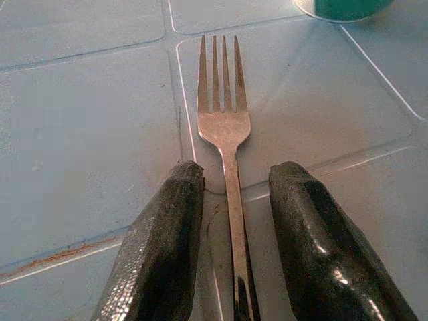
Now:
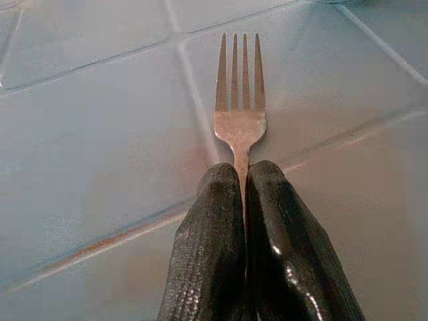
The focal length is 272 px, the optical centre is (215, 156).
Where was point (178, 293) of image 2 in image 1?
on the gripper
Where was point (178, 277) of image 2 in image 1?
on the gripper
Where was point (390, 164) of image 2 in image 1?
out of view
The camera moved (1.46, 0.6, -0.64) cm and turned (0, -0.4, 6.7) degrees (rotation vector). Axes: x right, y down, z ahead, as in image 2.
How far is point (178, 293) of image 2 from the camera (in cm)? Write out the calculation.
Match in image 1: it moves with the camera, so can't triangulate
Estimated depth: about 5.4 cm
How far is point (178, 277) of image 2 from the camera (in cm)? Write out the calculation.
Match in image 1: it moves with the camera, so can't triangulate
Estimated depth: about 5.6 cm
